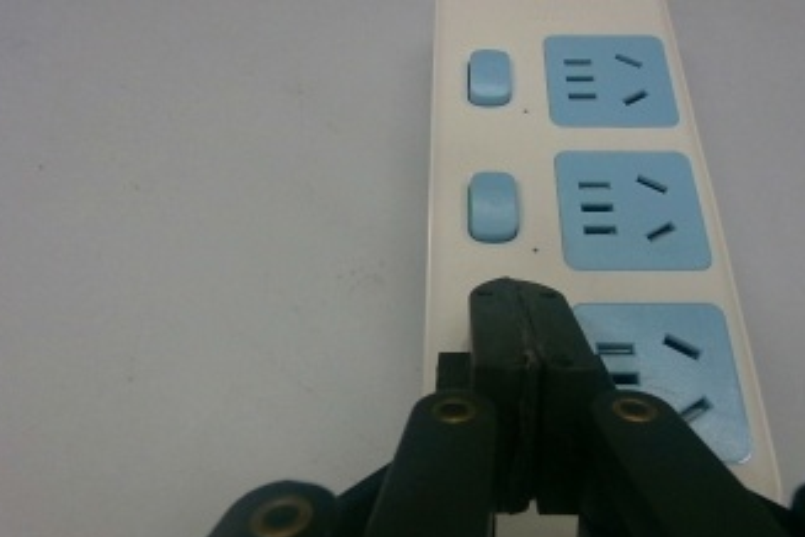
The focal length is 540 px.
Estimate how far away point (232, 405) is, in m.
0.14
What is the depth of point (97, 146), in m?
0.17
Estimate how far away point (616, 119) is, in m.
0.14
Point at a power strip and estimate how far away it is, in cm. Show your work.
Location: (572, 203)
Endpoints: (429, 250), (724, 250)
Span in the image = 724 - 429 = 295 px
Actual span ≈ 6.8 cm
Depth = focal length × actual span / span in the image = 540 × 6.8 / 295 = 12.4 cm
